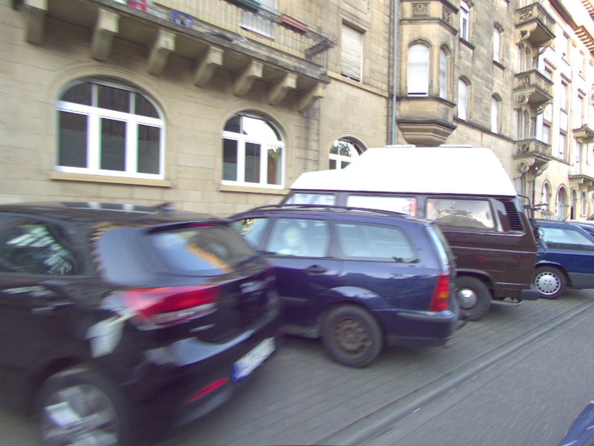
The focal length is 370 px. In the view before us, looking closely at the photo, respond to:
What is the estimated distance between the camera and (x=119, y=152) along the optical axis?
7715mm

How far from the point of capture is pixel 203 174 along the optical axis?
8545mm

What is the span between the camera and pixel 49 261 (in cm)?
235

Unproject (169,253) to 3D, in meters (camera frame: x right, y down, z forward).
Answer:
(-0.89, 0.21, 2.60)

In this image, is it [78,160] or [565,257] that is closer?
[565,257]

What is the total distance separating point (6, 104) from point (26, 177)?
3.92ft

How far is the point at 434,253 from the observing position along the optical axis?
339 cm

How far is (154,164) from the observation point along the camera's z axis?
8.11 m

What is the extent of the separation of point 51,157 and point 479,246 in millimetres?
7335

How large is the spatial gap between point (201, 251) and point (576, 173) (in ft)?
107

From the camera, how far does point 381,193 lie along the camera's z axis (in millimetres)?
5698

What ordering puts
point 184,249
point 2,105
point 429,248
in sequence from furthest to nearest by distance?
1. point 2,105
2. point 429,248
3. point 184,249

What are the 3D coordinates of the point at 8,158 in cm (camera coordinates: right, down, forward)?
(-489, -105, 639)

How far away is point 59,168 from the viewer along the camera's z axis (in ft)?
23.1

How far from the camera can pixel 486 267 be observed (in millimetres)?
5079

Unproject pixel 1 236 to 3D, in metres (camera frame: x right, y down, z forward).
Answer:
(-1.93, 0.09, 2.46)

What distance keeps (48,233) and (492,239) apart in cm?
506

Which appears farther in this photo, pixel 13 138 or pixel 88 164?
pixel 88 164

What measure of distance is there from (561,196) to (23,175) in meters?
30.5

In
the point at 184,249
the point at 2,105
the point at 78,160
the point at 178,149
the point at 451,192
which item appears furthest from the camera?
the point at 178,149

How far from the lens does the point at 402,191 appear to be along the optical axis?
18.4 ft

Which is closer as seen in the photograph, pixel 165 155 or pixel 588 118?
pixel 165 155

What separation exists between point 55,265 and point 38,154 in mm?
5460
